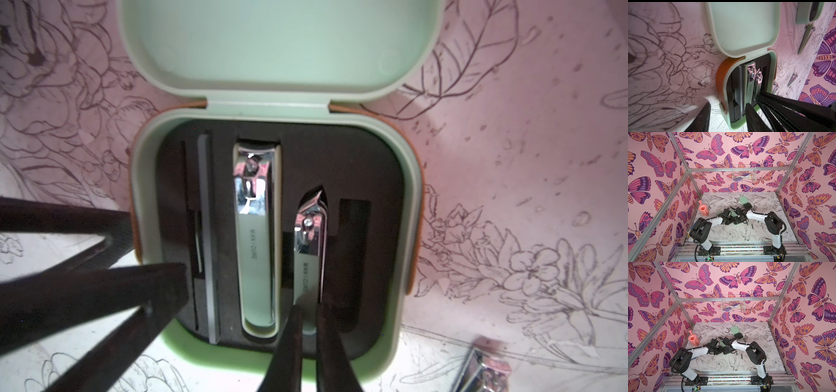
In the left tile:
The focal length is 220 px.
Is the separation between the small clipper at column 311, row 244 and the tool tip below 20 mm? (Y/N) N.
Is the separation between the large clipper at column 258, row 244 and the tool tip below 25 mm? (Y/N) N.
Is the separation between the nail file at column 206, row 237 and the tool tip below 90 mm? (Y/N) Y.
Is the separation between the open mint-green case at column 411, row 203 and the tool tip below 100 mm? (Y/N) Y.
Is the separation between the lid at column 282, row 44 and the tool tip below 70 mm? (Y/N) N.
